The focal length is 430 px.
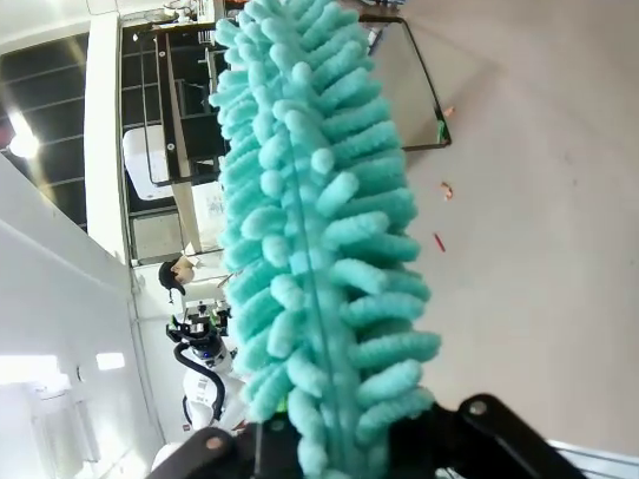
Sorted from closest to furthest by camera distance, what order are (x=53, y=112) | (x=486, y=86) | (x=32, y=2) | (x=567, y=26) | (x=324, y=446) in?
(x=324, y=446)
(x=567, y=26)
(x=486, y=86)
(x=32, y=2)
(x=53, y=112)

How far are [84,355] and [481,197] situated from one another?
4188mm

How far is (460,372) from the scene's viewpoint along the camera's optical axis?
583 mm

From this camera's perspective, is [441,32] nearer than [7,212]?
Yes

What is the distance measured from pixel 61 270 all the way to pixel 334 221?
165.53 inches

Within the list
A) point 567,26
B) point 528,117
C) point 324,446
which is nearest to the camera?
point 324,446

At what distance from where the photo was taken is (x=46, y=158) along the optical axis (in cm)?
452.7

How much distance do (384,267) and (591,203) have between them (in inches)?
11.36

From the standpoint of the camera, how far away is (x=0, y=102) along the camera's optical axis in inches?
162.76

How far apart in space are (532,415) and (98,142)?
5.464 metres

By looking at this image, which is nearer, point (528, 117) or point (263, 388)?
point (263, 388)

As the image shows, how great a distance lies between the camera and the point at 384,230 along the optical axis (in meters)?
0.126

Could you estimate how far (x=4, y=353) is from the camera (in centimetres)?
226.1

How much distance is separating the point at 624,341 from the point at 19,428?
10.494ft

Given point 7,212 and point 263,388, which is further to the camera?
point 7,212

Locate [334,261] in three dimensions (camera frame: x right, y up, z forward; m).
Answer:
(0.004, -0.006, 0.125)

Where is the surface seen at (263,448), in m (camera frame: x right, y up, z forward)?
(-0.015, -0.056, 0.104)

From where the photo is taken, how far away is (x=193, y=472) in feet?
0.322

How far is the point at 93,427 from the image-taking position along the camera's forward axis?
11.084 feet

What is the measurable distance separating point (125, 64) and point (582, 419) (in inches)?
229.67

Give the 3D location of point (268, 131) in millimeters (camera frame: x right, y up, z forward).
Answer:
(-17, 35, 136)

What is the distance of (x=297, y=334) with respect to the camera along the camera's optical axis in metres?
0.119

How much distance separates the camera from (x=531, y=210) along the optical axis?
397 millimetres
